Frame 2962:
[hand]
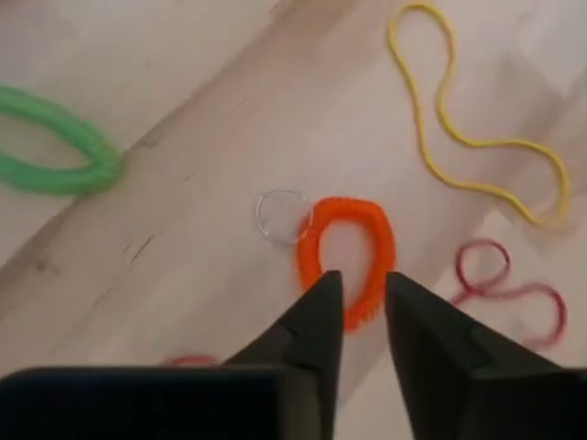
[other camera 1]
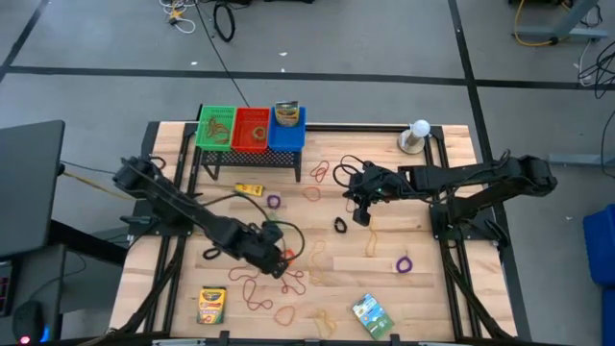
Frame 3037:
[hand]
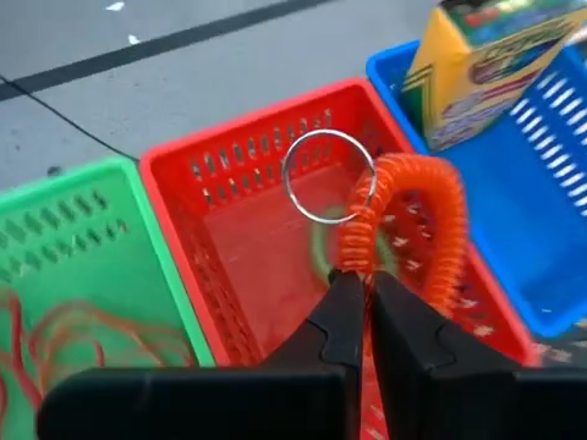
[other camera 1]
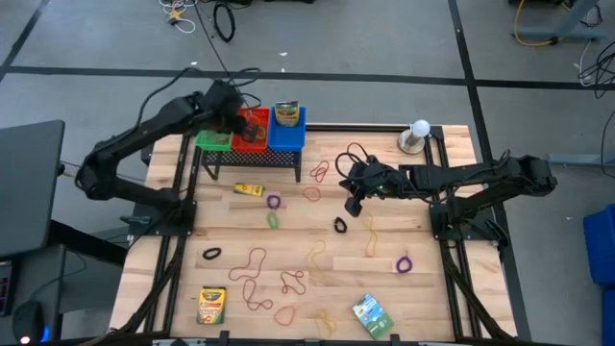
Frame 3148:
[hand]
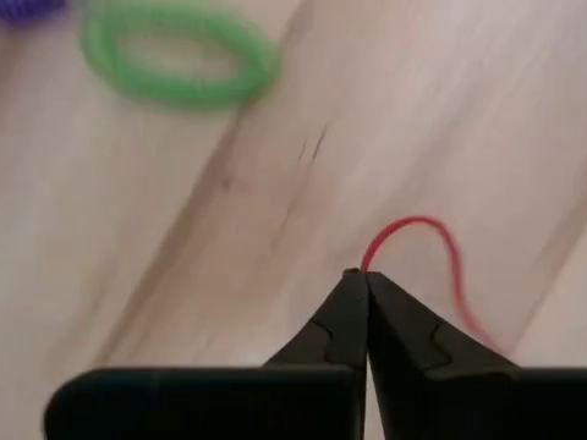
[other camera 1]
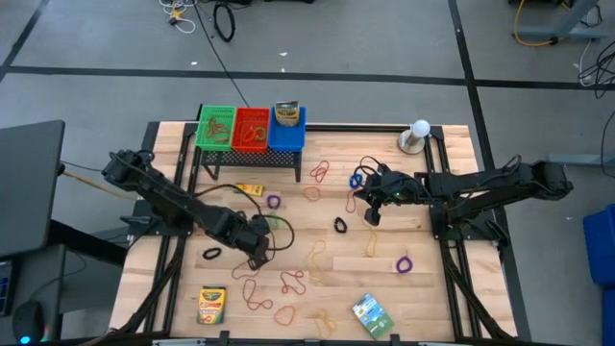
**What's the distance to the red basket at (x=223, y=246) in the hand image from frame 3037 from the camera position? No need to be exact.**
~219 mm

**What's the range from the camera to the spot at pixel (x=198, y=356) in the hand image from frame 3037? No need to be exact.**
~148 mm

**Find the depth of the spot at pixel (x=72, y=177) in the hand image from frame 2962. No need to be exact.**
~154 mm

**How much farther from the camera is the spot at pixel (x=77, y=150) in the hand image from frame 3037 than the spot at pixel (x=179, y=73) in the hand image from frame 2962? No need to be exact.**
1163 mm

